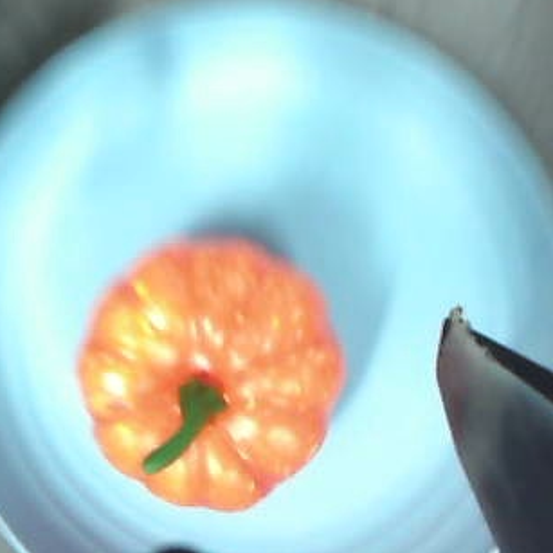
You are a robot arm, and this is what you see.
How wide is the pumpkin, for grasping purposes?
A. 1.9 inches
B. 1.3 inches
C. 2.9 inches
C. 2.9 inches
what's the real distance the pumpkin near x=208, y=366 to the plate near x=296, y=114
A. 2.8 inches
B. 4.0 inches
B. 4.0 inches
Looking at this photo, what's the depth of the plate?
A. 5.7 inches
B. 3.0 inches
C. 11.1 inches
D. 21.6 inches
C. 11.1 inches
